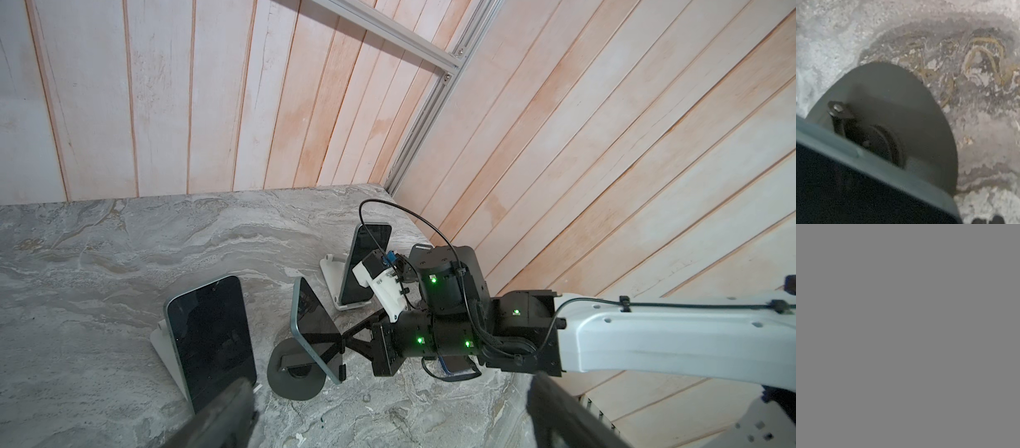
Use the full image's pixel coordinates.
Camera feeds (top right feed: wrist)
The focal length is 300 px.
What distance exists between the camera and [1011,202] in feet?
0.40

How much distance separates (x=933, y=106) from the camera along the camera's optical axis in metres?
0.14

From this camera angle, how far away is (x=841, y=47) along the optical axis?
167mm

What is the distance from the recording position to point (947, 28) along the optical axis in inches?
5.42

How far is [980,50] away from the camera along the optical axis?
129 mm

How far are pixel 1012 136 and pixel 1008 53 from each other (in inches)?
1.31

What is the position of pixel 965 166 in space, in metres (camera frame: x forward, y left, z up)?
(0.132, -0.025, -0.022)

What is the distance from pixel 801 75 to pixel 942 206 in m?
0.12

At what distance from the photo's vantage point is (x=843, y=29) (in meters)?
0.17

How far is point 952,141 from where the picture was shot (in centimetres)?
13.4

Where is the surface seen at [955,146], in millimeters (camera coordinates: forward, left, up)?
(134, -21, -14)

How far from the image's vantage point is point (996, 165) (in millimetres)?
125

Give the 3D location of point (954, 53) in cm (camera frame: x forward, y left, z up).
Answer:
(13.6, -2.1, 2.5)

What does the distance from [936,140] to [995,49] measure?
0.05 meters

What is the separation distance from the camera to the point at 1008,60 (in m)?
0.12

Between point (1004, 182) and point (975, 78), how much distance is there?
4.2 centimetres
